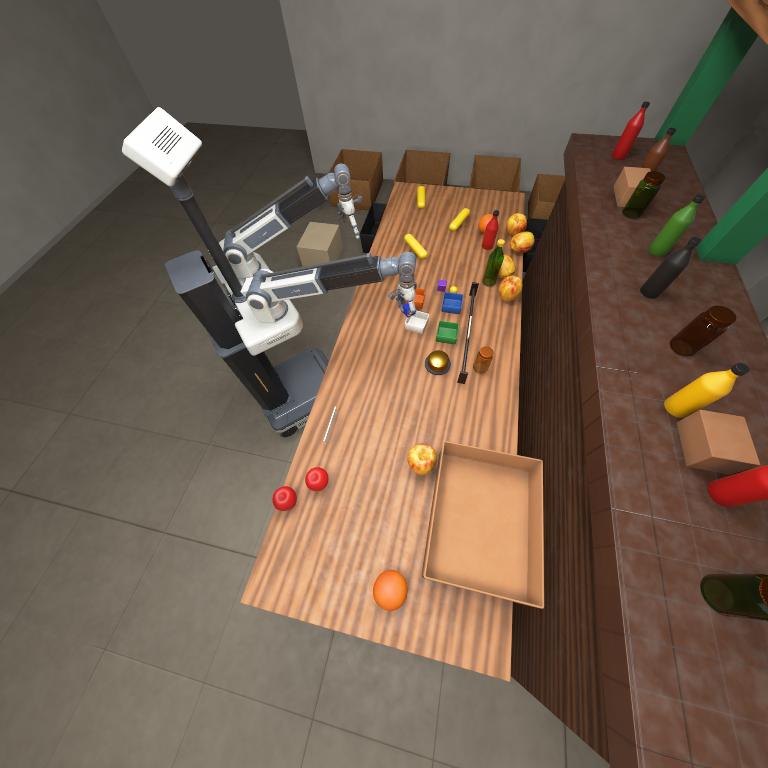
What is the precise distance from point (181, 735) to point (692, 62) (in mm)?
5663

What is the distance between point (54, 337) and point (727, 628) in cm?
446.3

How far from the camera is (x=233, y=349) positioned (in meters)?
1.644

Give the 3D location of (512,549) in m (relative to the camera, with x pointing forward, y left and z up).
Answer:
(1.178, -0.457, -0.588)

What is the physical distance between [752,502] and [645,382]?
0.430 meters

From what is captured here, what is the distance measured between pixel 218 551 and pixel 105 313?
2.528 metres

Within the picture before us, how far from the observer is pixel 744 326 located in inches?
49.81

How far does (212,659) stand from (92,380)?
2.296 metres

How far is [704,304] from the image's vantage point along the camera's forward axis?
1.326 meters

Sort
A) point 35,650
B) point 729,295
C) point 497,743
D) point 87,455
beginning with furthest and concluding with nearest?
point 87,455
point 35,650
point 497,743
point 729,295

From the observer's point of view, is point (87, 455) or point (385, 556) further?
point (87, 455)

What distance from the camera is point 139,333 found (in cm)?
294.1

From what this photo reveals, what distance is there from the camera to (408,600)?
111.9 cm

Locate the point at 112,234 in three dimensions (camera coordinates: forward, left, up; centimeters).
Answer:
(367.9, 301.3, 165.9)

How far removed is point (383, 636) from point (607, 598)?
67.5cm

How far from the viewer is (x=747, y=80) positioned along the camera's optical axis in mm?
2267

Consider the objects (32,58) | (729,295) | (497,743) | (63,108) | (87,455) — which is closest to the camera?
(729,295)

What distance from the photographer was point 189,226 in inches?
145.62

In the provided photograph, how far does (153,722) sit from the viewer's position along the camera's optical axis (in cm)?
165.8

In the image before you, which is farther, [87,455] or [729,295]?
[87,455]

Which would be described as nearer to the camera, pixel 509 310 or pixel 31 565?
pixel 509 310

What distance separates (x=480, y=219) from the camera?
2.007 meters

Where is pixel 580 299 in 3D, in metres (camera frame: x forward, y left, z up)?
(1.452, -0.861, 0.370)
